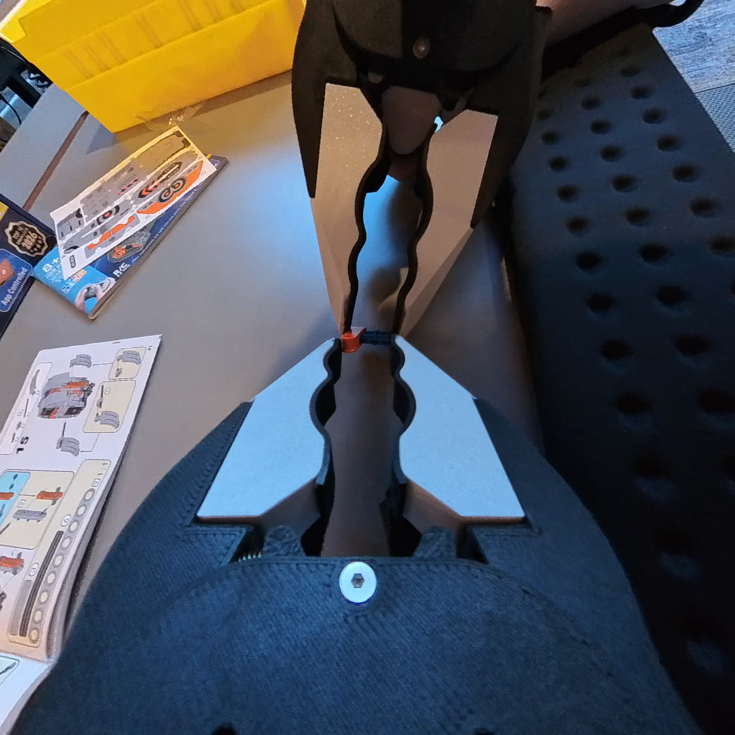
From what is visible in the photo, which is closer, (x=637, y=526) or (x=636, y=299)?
(x=637, y=526)

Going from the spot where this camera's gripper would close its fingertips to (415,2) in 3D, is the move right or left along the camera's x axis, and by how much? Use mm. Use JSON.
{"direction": "right", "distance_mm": 18}

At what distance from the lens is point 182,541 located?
6.0 centimetres

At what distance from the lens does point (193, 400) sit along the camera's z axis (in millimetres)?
195

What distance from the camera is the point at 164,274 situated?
0.25 m

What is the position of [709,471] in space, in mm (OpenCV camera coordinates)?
(110, 34, 99)

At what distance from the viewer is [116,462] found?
189 millimetres

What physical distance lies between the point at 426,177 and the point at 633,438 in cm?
12.7

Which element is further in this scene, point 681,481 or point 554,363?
point 554,363

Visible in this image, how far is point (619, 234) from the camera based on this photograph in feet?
0.45

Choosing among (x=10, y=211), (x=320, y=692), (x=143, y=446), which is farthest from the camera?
(x=10, y=211)

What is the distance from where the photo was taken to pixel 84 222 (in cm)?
31.3

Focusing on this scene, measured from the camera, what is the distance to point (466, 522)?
6.3 centimetres

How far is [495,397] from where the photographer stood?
0.15 meters

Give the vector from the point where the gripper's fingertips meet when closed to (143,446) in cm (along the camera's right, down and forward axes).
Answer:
(-13.9, 6.3, 3.9)

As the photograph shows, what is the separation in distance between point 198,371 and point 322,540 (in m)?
0.13

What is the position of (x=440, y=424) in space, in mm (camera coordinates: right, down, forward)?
(20, 16, 86)

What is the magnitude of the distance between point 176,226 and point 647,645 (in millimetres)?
351

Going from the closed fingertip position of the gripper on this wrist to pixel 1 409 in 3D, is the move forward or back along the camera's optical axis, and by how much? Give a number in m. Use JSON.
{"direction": "forward", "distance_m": 0.089}

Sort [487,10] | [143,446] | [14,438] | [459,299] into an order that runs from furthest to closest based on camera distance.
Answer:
1. [14,438]
2. [143,446]
3. [459,299]
4. [487,10]

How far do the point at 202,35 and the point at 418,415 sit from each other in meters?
0.42

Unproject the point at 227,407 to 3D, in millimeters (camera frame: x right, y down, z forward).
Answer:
(-85, 24, 186)

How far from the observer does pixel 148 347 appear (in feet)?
0.73

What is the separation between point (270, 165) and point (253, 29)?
144 millimetres

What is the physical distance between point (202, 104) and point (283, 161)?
7.25 inches

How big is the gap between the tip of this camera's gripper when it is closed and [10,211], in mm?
378

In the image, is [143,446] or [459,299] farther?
[143,446]
